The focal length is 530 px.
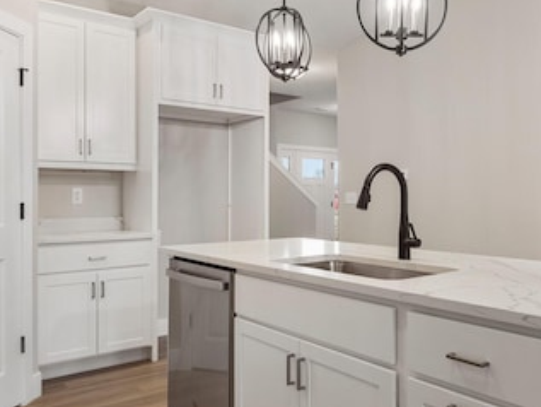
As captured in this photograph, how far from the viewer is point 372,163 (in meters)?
5.24

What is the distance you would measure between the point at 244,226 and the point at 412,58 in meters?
2.18

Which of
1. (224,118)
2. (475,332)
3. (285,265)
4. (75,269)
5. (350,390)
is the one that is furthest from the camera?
(224,118)

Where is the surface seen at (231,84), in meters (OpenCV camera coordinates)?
(-0.30, -0.96, 4.31)

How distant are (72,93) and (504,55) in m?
3.22

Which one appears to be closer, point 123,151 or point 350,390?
point 350,390

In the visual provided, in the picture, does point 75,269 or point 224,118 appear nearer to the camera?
point 75,269

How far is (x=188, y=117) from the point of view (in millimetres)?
4569

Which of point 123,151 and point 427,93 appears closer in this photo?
point 123,151

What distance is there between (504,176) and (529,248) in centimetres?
59

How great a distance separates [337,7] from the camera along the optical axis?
4848 millimetres

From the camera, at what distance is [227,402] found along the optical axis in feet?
7.55

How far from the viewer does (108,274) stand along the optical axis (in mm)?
3703

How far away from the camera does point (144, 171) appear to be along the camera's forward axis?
3.98 metres

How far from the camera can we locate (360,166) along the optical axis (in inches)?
215

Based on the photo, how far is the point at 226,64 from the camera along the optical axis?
14.0ft

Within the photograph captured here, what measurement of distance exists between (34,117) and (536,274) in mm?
2781

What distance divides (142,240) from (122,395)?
104 centimetres

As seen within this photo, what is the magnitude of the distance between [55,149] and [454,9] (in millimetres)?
3355

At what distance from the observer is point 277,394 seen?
1.99 meters

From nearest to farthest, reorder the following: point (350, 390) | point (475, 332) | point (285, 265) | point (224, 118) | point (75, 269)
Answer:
point (475, 332), point (350, 390), point (285, 265), point (75, 269), point (224, 118)

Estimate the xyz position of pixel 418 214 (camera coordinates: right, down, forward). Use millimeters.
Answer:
(1376, 101, 4762)

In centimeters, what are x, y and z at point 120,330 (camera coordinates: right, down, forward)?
(-100, 86, 376)
